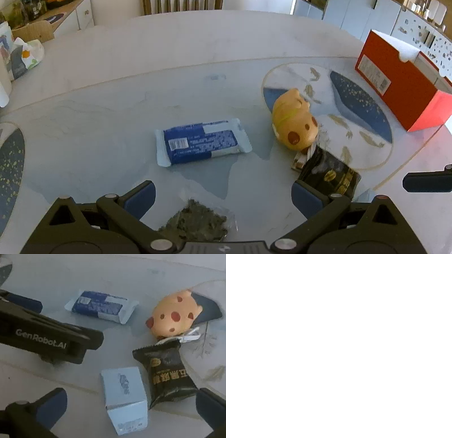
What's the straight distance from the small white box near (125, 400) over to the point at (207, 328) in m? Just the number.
0.190
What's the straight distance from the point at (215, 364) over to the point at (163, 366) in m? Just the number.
0.079
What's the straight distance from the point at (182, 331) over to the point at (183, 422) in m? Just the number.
0.107
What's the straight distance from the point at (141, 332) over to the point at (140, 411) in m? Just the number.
0.146
